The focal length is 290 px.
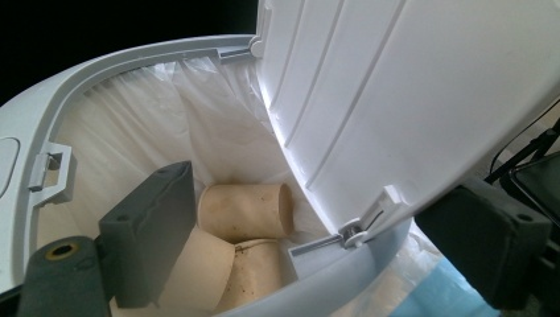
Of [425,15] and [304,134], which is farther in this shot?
[304,134]

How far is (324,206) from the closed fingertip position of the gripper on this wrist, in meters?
0.03

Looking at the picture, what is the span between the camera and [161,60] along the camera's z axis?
0.651 feet

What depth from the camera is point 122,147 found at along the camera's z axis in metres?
0.22

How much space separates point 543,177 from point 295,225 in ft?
2.67

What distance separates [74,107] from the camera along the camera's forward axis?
0.17m

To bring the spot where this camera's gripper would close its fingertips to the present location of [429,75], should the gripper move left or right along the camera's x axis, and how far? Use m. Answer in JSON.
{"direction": "right", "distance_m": 0.028}

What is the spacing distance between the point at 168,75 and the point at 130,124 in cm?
4.9

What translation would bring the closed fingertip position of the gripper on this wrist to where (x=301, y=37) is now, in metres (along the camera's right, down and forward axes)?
(0.003, -0.070, 0.038)

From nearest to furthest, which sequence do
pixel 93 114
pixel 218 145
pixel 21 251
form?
pixel 21 251 < pixel 93 114 < pixel 218 145

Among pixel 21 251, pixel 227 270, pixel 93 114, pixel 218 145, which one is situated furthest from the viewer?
pixel 218 145

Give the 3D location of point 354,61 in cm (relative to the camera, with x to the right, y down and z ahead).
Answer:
(2.5, -3.2, 9.6)

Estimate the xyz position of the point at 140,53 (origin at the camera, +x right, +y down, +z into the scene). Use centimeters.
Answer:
(-9.4, -7.1, 19.3)

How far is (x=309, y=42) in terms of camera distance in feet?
0.47

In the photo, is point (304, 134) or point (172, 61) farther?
point (172, 61)

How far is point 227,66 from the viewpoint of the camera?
0.21m

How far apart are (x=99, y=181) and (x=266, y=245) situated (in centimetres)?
15.2

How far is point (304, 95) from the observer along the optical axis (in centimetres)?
15.4

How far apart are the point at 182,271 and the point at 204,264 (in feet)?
0.05

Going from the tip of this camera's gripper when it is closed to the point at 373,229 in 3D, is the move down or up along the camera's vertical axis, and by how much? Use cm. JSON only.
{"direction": "down", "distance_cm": 2.0}

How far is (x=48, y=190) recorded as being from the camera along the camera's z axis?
12.6cm

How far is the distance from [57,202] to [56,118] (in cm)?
5.2

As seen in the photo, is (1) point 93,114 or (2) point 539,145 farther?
(2) point 539,145

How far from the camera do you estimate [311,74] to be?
142 millimetres

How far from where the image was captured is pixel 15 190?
0.386ft

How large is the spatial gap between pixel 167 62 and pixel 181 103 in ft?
0.11

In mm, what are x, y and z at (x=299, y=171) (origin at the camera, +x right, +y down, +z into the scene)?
(11, 7, 166)
